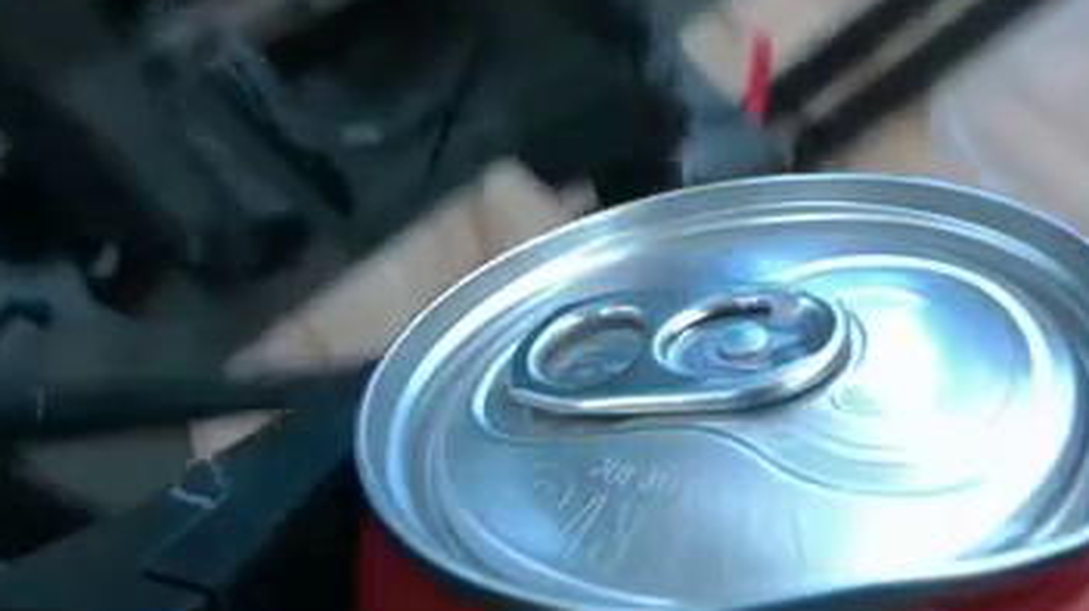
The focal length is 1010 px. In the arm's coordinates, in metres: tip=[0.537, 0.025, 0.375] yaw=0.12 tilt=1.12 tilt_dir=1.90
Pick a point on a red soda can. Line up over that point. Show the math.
Red soda can: at (758, 438)
Going straight down, the gripper lands at: (776, 391)
Gap right in the image ~ 0.007 m
Gap up in the image ~ -0.020 m
Image right, in the arm's axes = (cos(yaw), sin(yaw)) = (cos(0.12), sin(0.12)) = (0.993, 0.120)
Image up, in the arm's axes = (-sin(yaw), cos(yaw)) = (-0.120, 0.993)
Move = gap right * image right + gap up * image up = 0.007 * (0.993, 0.120) + (-0.020) * (-0.120, 0.993) = (0.009, -0.019) m
Goal = tip + move = (0.537, 0.025) + (0.009, -0.019) = (0.546, 0.006) m
Distance to move = sqrt(0.009**2 + (-0.019)**2) = 0.021 m
Lined up already (within 0.02 m)? 0.021 >= 0.02, so no
